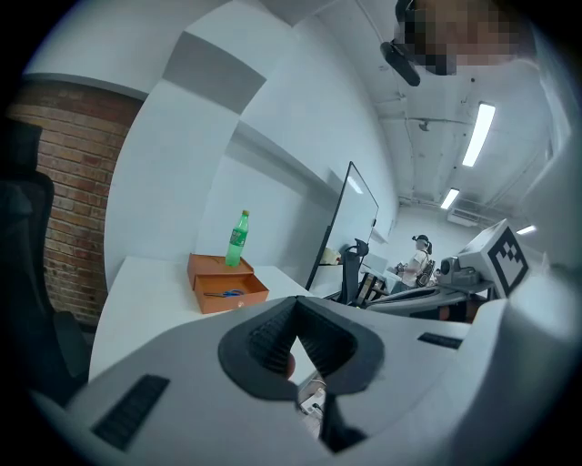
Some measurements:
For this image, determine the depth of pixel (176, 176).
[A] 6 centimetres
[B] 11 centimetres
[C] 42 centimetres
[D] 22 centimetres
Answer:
C
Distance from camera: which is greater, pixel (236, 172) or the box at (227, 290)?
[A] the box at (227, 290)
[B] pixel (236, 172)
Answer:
B
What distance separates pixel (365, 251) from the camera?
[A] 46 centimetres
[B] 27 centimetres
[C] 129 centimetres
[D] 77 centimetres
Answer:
C
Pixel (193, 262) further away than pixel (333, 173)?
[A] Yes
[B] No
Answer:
B
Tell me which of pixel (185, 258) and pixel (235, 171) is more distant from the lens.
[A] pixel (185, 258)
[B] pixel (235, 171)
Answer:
B
